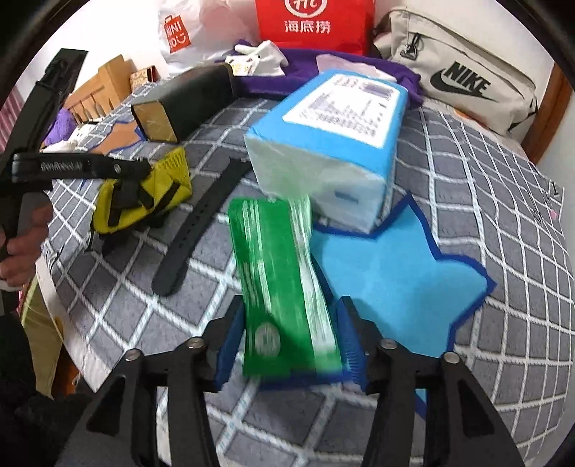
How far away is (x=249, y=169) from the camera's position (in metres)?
0.180

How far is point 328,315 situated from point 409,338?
0.051 meters

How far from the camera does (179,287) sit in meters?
0.132

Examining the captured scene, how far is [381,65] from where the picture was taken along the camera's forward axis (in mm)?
279

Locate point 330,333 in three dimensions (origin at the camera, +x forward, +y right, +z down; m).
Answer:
(0.108, 0.020, 0.047)

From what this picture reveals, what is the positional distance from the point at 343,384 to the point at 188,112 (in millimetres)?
285

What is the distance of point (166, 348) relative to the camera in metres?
0.112

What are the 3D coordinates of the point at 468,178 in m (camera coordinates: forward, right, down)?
(0.161, 0.174, -0.065)

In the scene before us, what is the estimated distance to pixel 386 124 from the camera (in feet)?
0.394

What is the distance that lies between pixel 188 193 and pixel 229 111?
5.82 inches

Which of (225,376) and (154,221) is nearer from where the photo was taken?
(225,376)

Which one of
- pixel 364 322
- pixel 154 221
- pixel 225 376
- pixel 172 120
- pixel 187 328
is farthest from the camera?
pixel 172 120

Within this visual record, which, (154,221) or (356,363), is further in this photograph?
(154,221)

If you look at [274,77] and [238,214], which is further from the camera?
[274,77]

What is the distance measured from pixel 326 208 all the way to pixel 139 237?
151mm

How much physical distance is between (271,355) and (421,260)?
111 millimetres

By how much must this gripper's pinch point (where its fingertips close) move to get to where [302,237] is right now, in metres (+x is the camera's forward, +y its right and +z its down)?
(0.001, 0.005, -0.041)

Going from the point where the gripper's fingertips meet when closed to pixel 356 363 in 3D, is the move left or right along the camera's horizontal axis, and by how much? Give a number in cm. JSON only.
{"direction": "right", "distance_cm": 2.5}

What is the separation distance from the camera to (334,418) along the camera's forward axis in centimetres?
8.8

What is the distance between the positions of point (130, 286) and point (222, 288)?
0.260 feet

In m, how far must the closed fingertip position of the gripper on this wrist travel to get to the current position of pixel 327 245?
0.043

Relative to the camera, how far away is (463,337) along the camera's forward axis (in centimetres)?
10.0

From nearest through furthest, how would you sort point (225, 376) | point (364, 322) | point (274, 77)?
point (225, 376) < point (364, 322) < point (274, 77)

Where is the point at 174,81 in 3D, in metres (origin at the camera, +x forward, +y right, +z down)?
(0.190, -0.147, -0.204)

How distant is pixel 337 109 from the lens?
128 millimetres

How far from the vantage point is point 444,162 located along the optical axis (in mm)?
180

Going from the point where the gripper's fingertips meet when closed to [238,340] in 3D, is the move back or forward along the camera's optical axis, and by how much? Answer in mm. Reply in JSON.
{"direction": "back", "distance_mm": 33}
